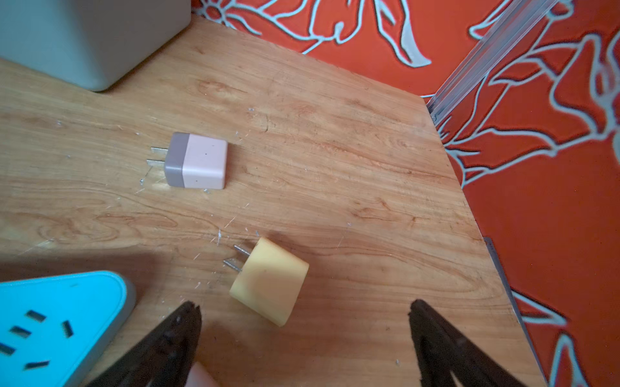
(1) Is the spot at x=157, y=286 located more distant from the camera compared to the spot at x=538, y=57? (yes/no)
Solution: No
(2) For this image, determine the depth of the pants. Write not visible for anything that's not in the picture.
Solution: not visible
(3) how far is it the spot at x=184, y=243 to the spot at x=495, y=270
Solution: 13in
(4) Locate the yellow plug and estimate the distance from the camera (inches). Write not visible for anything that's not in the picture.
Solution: x=268, y=281, 6in
